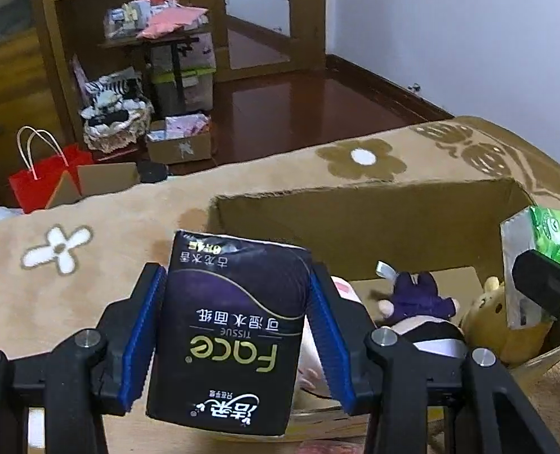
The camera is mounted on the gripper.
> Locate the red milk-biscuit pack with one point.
not found
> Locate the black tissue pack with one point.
x=235, y=327
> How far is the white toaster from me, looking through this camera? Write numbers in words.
can't see any white toaster
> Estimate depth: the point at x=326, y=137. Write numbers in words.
one hundred forty-nine centimetres
